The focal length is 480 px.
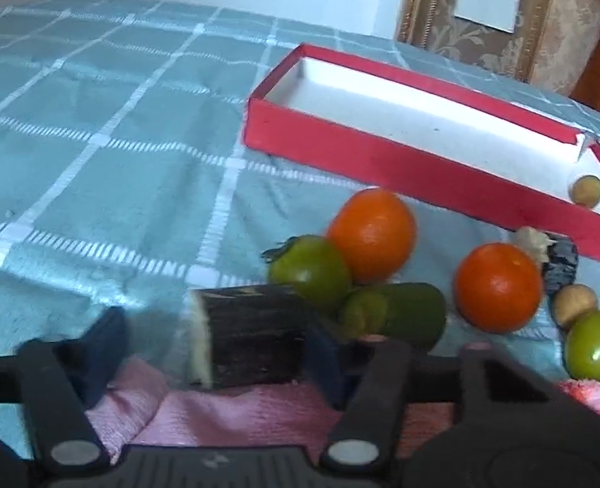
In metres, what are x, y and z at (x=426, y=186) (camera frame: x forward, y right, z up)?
(0.282, 0.078, 0.034)

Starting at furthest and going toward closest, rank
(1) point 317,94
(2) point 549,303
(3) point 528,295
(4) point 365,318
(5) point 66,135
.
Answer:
1. (1) point 317,94
2. (5) point 66,135
3. (2) point 549,303
4. (3) point 528,295
5. (4) point 365,318

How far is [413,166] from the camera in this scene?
276mm

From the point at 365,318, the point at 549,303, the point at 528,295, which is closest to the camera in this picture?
the point at 365,318

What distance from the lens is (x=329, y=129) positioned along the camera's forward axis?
0.897 ft

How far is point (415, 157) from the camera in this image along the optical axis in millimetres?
272

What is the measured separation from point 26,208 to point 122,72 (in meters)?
0.21

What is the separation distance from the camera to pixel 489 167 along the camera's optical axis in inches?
14.13

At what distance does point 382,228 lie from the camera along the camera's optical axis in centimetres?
19.6

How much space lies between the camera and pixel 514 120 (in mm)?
419

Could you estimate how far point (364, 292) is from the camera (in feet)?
0.56

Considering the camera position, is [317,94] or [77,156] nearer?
[77,156]

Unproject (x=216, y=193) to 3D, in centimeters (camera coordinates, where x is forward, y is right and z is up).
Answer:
(24.8, -4.4, 2.6)

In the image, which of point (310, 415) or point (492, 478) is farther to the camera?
point (310, 415)

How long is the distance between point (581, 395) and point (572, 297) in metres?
0.07

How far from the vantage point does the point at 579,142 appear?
0.42 metres

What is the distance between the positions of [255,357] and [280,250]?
0.06m

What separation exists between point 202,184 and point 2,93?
0.19 metres

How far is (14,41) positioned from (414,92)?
40.2cm

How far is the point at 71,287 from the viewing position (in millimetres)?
171

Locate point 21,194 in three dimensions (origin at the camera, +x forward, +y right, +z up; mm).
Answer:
(208, -138, 23)

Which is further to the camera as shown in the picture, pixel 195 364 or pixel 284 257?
pixel 284 257

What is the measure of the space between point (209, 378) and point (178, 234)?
0.09 m
